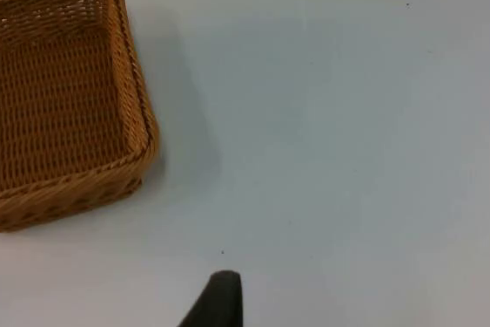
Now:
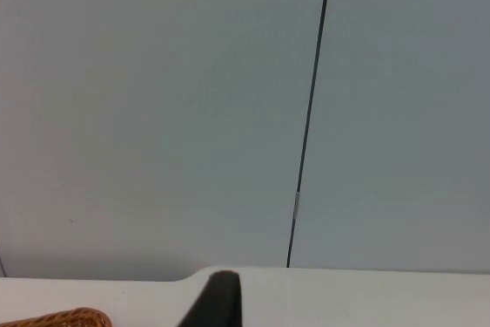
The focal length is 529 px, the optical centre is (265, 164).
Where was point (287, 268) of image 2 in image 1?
out of view
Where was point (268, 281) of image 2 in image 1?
out of view
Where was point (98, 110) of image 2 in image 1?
out of view
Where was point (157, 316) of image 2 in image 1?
[167, 4]
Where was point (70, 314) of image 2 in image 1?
out of view
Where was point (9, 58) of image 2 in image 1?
out of view
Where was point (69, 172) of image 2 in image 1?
out of view
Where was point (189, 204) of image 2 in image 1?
out of view
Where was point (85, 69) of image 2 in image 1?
out of view
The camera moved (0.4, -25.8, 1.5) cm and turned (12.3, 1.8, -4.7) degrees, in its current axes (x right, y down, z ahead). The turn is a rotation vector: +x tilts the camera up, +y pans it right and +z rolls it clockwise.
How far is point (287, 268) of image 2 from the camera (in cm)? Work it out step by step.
Match in image 1: out of view, so can't triangulate
Estimated depth ~ 76.0 cm
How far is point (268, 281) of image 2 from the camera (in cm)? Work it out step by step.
Match in image 1: out of view, so can't triangulate
Estimated depth ~ 74.0 cm
